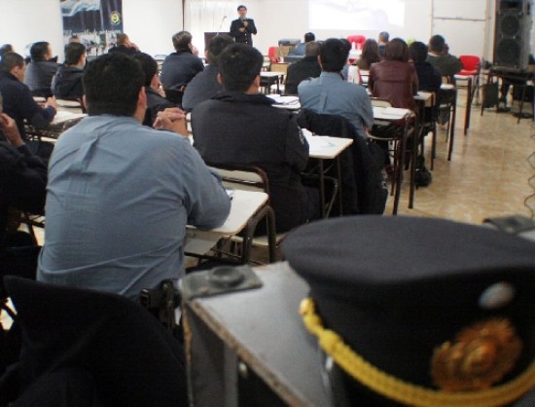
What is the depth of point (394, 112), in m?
4.20
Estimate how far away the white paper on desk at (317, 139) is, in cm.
311.7
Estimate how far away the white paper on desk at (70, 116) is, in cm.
433.2
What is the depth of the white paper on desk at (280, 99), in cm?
438.7
